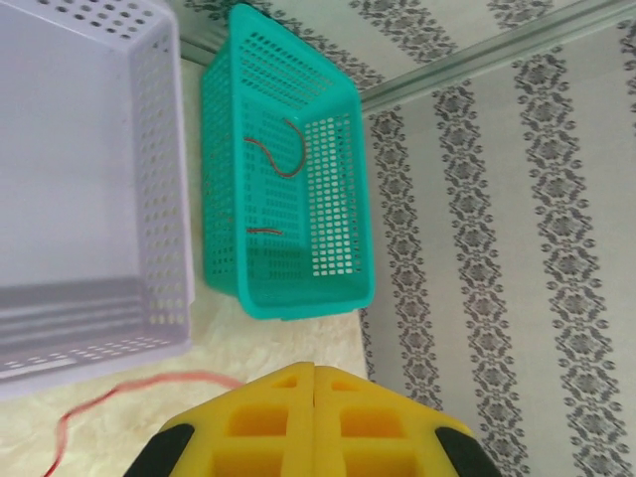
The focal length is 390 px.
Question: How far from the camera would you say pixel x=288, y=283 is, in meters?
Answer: 0.573

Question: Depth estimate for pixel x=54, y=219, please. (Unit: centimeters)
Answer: 35.0

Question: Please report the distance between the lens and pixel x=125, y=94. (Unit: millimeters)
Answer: 418

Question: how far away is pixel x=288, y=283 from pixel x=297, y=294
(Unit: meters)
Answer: 0.053

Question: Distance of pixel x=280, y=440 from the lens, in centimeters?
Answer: 6.1

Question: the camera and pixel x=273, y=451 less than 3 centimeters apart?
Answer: no

